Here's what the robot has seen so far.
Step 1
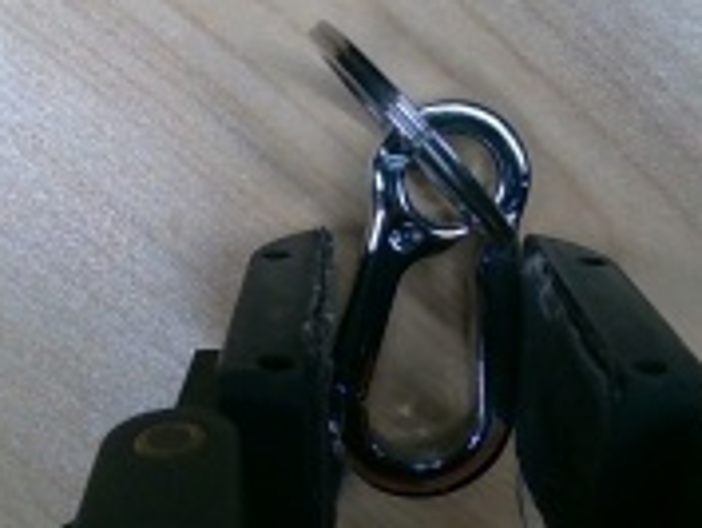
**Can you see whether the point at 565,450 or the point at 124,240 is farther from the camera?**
The point at 124,240.

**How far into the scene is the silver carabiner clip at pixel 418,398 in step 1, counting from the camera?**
~9.7 cm.

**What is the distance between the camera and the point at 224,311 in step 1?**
~10.9 cm.

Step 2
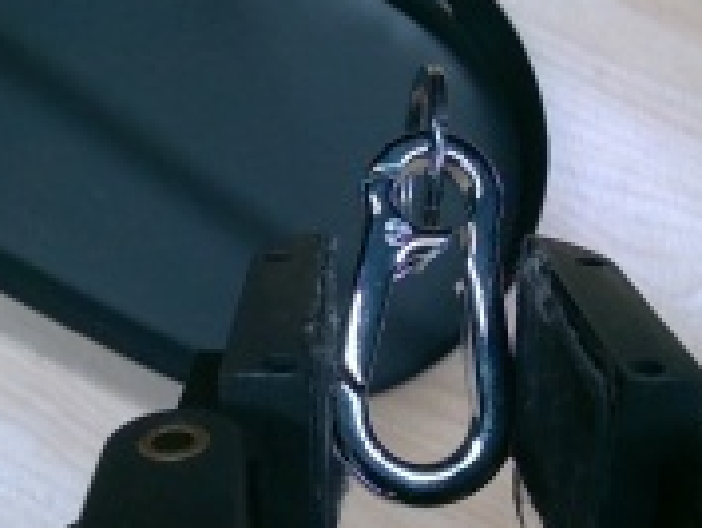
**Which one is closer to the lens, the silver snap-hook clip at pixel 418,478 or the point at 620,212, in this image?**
The silver snap-hook clip at pixel 418,478.

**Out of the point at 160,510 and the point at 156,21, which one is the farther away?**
The point at 156,21.

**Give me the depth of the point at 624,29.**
~29.9 cm.

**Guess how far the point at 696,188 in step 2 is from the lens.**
~29.4 cm.

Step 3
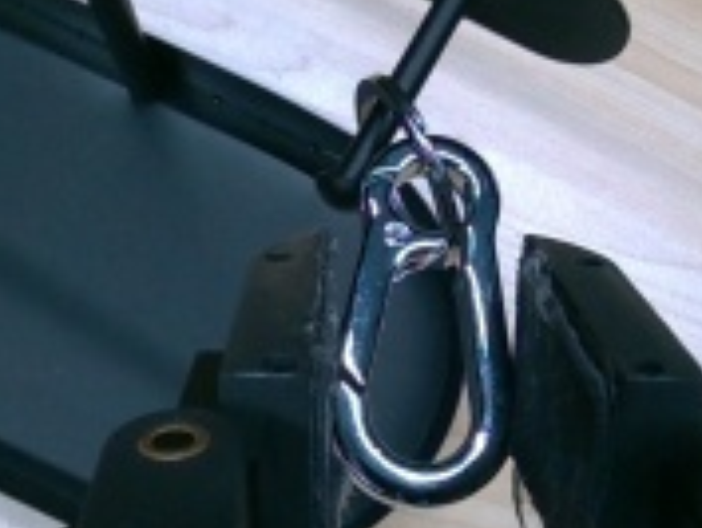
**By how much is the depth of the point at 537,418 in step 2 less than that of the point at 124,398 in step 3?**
20.8 cm.

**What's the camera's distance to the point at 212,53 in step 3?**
~32.8 cm.

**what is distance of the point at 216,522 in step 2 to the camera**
~6.4 cm.

